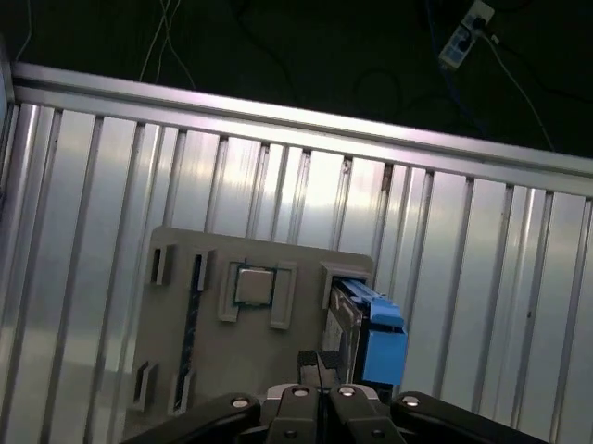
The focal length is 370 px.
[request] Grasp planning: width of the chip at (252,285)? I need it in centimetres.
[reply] 3.2 centimetres
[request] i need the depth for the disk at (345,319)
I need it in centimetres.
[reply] 22.8 centimetres
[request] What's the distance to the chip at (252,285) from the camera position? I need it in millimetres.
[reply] 329 millimetres
